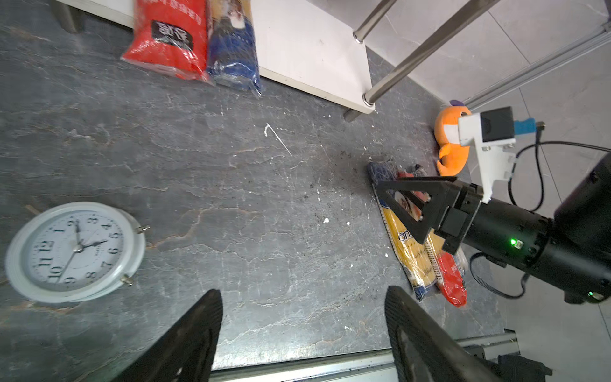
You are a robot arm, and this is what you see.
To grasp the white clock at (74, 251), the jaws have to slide left.
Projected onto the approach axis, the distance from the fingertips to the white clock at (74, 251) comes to 0.08m.
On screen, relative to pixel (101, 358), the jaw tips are higher.
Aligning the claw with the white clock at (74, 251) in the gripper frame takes 0.20m to the left and 0.05m down.
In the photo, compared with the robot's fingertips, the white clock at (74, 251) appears higher.
